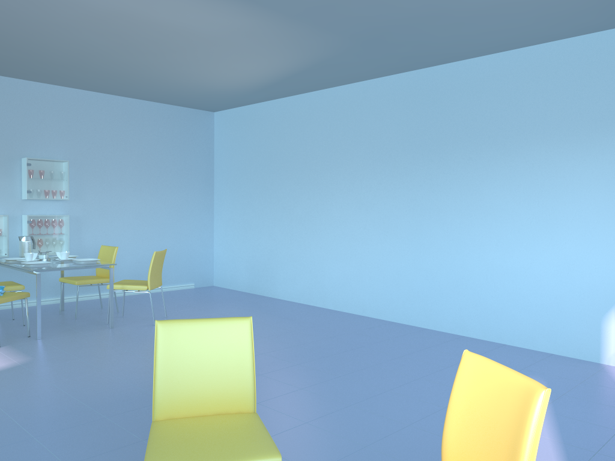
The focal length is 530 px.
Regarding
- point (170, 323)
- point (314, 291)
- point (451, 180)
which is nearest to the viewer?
point (170, 323)

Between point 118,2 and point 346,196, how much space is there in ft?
9.73

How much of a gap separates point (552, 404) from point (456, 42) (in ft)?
9.52

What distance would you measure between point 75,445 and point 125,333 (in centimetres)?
230

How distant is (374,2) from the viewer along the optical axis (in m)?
3.59

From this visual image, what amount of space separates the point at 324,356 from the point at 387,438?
1475mm

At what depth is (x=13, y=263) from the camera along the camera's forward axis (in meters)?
4.81

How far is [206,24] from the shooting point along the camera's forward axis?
4051 millimetres

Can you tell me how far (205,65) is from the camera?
5.19 metres

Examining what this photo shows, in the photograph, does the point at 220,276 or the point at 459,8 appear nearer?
the point at 459,8

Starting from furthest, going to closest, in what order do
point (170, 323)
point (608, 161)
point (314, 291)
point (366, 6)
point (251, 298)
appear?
point (251, 298) → point (314, 291) → point (608, 161) → point (366, 6) → point (170, 323)

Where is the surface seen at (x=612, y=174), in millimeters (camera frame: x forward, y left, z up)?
(3932, -2254, 415)

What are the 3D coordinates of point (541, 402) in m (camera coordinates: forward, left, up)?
(1.18, -0.52, -0.38)

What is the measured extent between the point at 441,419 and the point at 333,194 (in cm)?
341

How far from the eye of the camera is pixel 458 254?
4.75 metres

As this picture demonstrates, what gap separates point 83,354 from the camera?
3995 mm

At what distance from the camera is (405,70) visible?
529 centimetres

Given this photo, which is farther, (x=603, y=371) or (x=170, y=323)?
(x=603, y=371)

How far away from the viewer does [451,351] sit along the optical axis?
13.7ft

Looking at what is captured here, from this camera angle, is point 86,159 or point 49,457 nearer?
point 49,457

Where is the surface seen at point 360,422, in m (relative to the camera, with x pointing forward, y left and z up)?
(2.76, -0.27, -0.99)

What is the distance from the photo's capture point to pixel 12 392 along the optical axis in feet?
10.3

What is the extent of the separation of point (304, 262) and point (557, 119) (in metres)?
3.11
